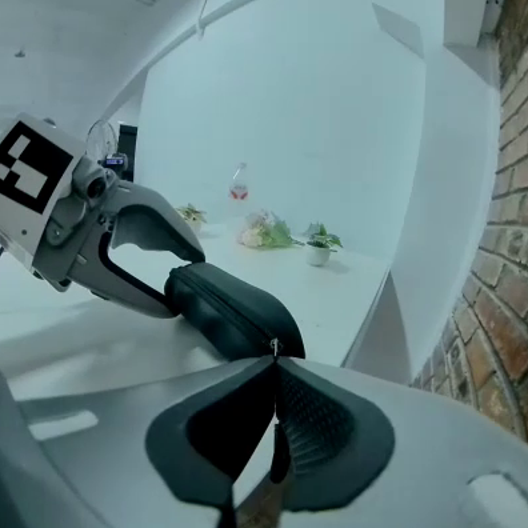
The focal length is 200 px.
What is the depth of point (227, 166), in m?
0.992
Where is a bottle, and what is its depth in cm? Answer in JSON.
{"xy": [240, 183], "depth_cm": 61.3}
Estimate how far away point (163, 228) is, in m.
0.184
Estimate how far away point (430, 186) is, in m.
0.416
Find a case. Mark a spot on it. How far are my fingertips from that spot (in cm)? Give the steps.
Where the fingertips would meet: pixel (265, 353), depth ≈ 10.7 cm
Case: pixel (228, 304), depth ≈ 14.4 cm
Forward = object depth - fingertip depth = 14.4 - 10.7 = 3.7 cm
Right of the fingertips ≈ -2.9 cm
Down from the fingertips ≈ -1.9 cm
Distance = √(forward² + right² + down²) = √(3.7² + (-2.9)² + (-1.9)²) = 5.1 cm
